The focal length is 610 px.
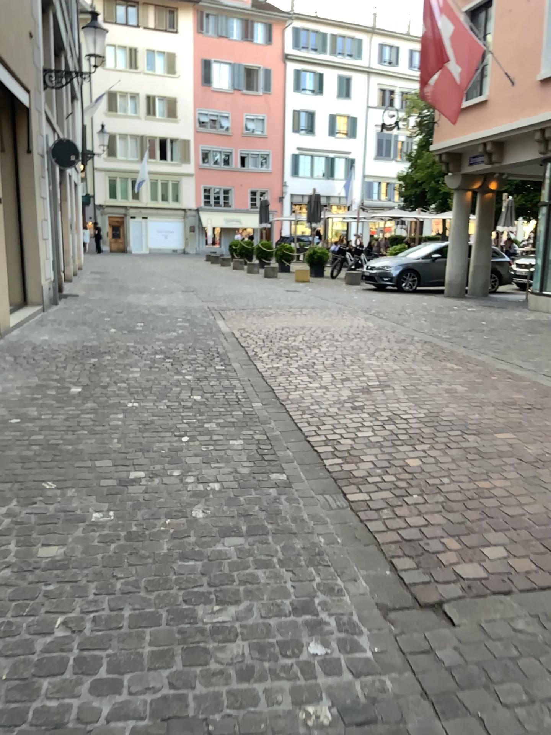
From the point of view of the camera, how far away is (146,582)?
2.31 m

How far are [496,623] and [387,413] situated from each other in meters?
2.58

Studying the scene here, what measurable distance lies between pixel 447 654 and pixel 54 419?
3130 mm

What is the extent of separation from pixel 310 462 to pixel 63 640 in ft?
6.49

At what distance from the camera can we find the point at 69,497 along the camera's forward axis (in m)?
3.05

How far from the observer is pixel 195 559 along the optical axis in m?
2.49

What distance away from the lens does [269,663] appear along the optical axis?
1.89 m

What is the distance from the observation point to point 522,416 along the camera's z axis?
180 inches

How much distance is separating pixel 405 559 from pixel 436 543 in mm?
218

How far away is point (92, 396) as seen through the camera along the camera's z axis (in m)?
4.77

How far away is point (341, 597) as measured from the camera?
2.28 m

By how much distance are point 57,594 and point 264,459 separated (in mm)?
1702

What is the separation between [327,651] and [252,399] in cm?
309

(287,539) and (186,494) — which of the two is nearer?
(287,539)

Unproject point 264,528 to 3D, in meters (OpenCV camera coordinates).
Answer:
(-0.05, 0.77, 2.81)

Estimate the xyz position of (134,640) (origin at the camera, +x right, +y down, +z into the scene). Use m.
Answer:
(-0.45, 0.90, 1.97)

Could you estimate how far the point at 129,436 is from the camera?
398 centimetres

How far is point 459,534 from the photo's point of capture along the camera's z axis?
9.09ft

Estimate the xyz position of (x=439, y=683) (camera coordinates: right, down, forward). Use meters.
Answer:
(0.49, 0.97, 1.84)
